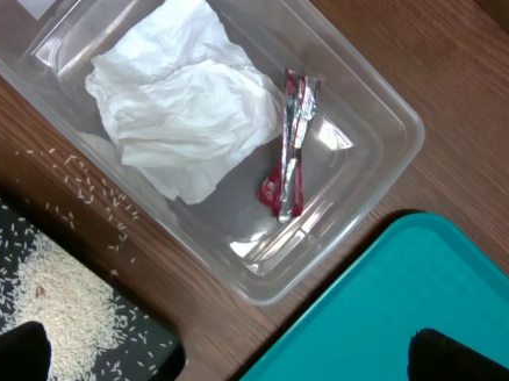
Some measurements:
The distance from the gripper fingertips to the creased red-and-silver wrapper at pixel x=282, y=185 is what? It's 243 mm.
The distance from the gripper fingertips to the white napkin at pixel x=190, y=103 is what? It's 267 mm.
